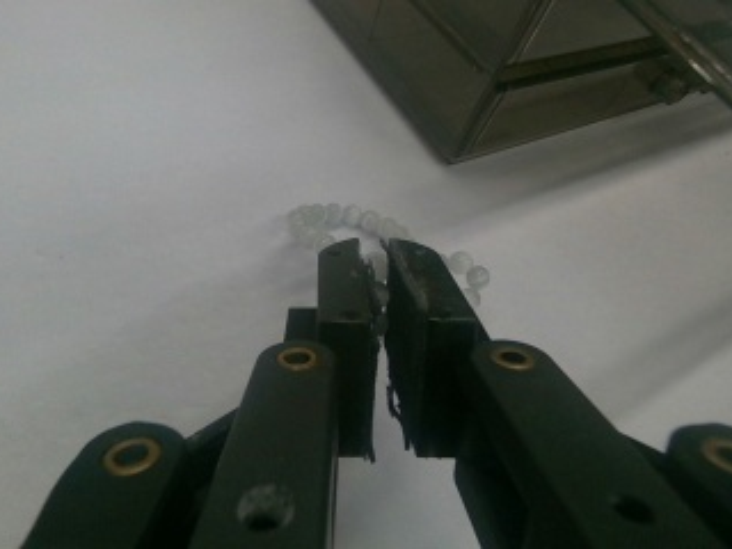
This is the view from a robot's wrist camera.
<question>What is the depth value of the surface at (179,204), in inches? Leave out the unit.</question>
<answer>5.5</answer>
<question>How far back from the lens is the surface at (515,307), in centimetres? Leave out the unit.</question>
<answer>15.1</answer>
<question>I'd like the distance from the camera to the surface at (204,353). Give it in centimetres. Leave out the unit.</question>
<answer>11.9</answer>
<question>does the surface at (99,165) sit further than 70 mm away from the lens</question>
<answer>Yes</answer>
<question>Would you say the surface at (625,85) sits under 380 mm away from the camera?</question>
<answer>Yes</answer>
